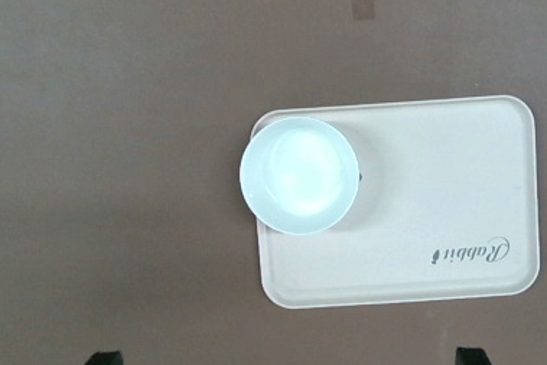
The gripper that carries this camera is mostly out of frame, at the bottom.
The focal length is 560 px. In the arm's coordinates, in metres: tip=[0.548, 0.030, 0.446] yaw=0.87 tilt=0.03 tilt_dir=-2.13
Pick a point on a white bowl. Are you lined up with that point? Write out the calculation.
White bowl: pixel (299, 165)
Going straight down, the gripper lands at: (331, 170)
Offset right in the picture ≈ -0.033 m
Offset up in the picture ≈ 0.006 m
Picture right, in the arm's axes = (cos(yaw), sin(yaw)) = (cos(0.87), sin(0.87)) = (0.645, 0.764)
Picture up, in the arm's axes = (-sin(yaw), cos(yaw)) = (-0.764, 0.645)
Move = offset right × picture right + offset up × picture up = -0.033 × (0.645, 0.764) + 0.006 × (-0.764, 0.645) = (-0.026, -0.021) m
Target = tip + move = (0.548, 0.030) + (-0.026, -0.021) = (0.522, 0.009) m
Distance to move = √((-0.026)² + (-0.021)²) = 0.033 m
Lined up (within 0.02 m)? 0.033 ≥ 0.02, so no
